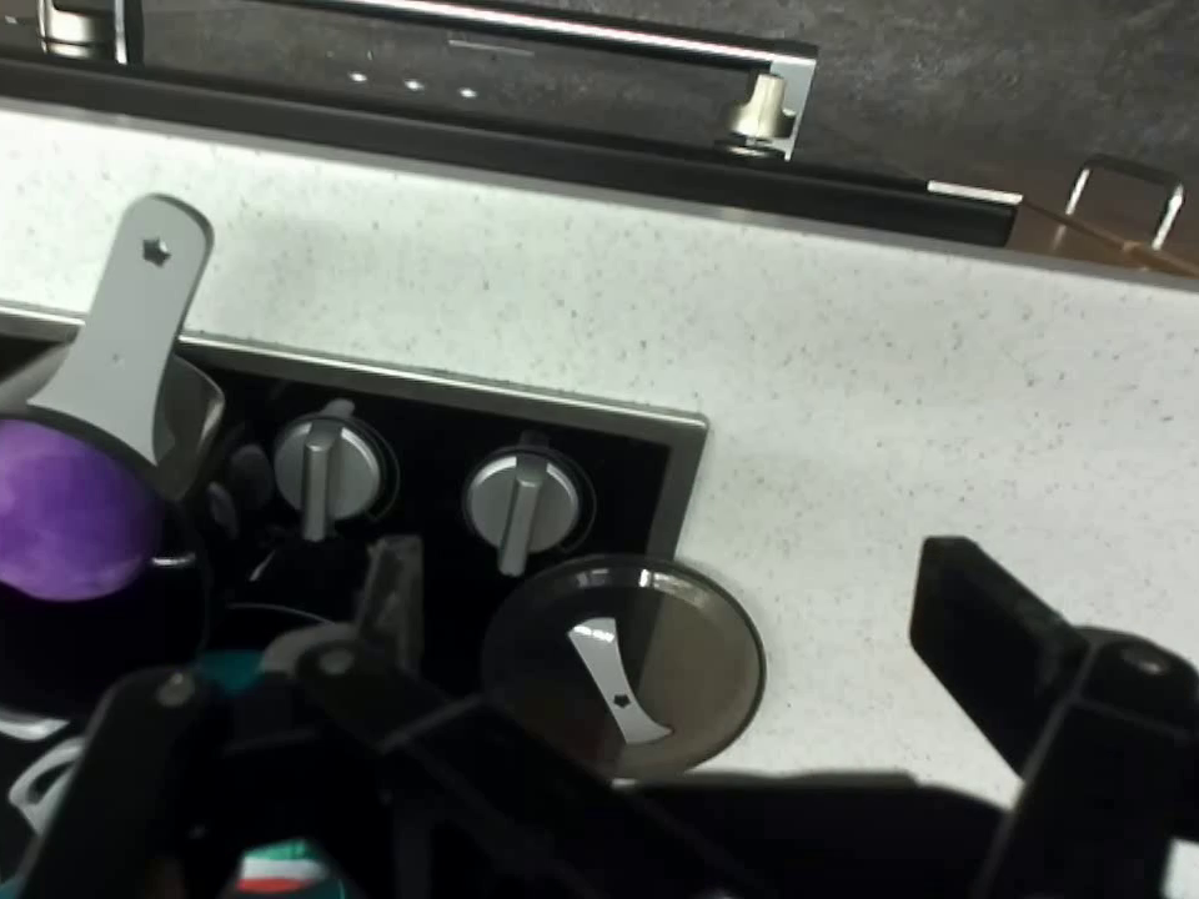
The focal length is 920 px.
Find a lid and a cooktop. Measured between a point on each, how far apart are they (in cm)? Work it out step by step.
Lid: at (653, 663), depth ≈ 35.8 cm
Cooktop: at (435, 438), depth ≈ 33.7 cm
Offset in the image plane ≈ 12.1 cm
Depth offset = 35.8 - 33.7 = 2.1 cm
Straight-line distance = sqrt(offset in the image plane^2 + depth offset^2) = sqrt(12.1^2 + 2.1^2) = 12.3 cm
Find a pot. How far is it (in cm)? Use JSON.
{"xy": [49, 651], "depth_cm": 31.1}
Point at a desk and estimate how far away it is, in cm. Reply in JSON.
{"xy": [872, 400], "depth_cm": 31.8}
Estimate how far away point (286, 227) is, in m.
0.311
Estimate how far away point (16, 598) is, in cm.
31.8
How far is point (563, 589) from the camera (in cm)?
35.3
